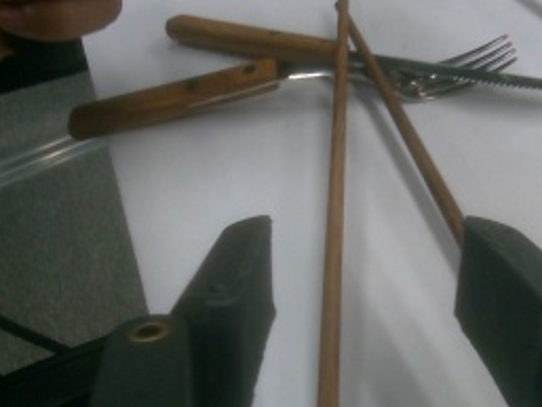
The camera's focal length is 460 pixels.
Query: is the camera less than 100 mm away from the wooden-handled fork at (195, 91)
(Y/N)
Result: N.
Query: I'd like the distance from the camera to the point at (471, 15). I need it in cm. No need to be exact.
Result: The camera sees the point at (471, 15) at a depth of 23 cm.
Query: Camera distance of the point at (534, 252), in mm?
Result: Along the camera's viewing axis, the point at (534, 252) is 77 mm out.
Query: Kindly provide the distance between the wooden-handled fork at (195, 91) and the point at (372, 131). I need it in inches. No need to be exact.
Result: The distance from the wooden-handled fork at (195, 91) to the point at (372, 131) is 3 in.
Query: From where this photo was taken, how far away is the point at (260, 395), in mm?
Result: Along the camera's viewing axis, the point at (260, 395) is 139 mm out.
